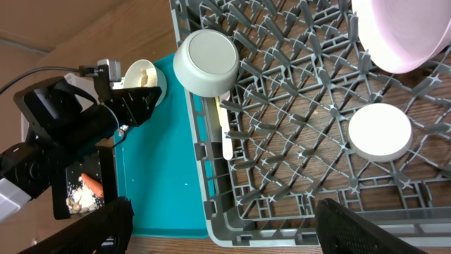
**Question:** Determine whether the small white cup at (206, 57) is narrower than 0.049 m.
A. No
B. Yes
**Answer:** A

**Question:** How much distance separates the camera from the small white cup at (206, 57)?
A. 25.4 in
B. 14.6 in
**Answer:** B

